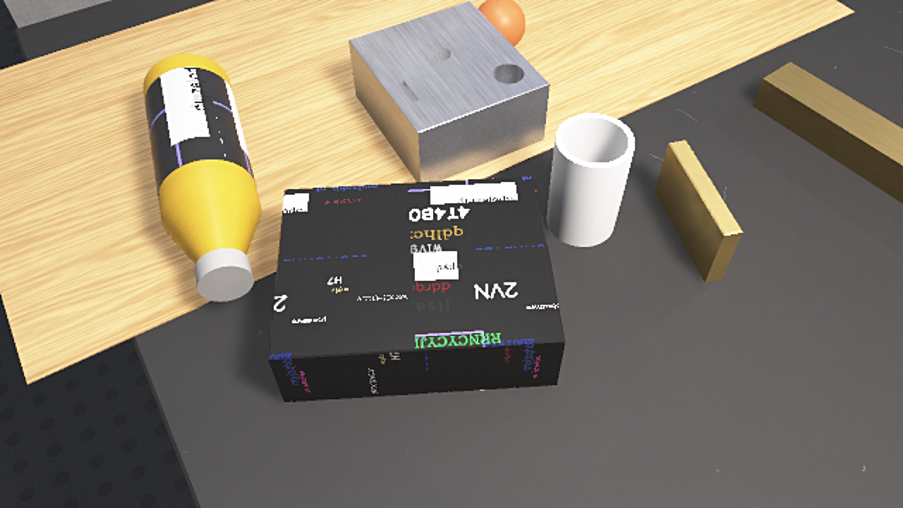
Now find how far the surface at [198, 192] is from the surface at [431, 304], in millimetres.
148
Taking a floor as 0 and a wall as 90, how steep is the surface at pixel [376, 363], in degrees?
90
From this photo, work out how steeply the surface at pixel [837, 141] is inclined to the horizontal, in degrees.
90
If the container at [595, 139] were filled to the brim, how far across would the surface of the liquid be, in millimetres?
37
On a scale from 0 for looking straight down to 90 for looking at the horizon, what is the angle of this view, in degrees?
38
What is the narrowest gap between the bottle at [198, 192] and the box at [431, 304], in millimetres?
16
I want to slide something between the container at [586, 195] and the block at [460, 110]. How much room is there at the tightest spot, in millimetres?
51
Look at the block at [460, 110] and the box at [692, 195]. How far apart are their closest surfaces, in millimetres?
84
